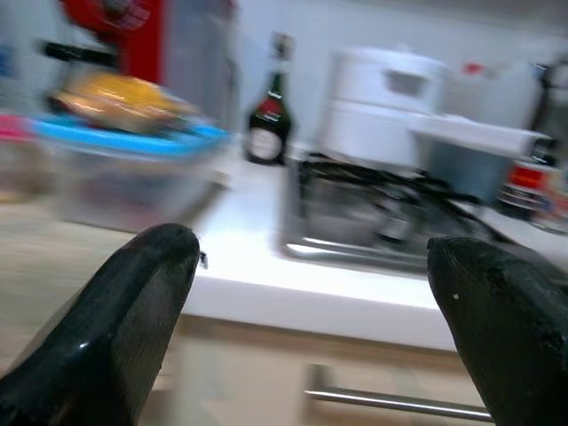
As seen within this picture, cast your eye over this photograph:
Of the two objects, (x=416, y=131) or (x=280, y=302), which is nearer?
(x=280, y=302)

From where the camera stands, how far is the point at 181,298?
0.09 metres

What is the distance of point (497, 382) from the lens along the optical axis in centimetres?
7.3

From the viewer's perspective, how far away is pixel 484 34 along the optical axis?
82.8cm

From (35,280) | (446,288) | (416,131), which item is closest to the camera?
(446,288)

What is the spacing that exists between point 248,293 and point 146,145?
13.2 cm

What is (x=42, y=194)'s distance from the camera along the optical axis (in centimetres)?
34.4

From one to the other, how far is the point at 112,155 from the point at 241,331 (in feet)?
0.55

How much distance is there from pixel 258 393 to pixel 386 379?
10.8 cm

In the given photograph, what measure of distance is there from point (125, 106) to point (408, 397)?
33.0cm

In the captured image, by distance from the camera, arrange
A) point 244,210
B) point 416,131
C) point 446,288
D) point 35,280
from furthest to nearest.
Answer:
point 416,131 > point 244,210 > point 35,280 > point 446,288

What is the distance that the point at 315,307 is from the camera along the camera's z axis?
26.9 cm

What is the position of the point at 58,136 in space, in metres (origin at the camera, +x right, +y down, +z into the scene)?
(-0.168, -0.054, 0.267)

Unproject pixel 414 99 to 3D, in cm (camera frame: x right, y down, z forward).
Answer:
(19.0, -15.8, 52.1)

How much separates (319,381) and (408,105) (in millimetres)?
402

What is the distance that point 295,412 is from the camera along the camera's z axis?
31.1 centimetres

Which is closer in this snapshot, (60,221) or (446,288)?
(446,288)

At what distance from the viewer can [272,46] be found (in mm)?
718

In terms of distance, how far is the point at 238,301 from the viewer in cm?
27.0

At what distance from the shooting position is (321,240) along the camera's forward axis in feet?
1.05

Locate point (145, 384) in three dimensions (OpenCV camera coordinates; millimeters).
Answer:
(-28, 36, 73)

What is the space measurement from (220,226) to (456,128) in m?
0.34

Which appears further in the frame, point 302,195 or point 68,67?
point 68,67
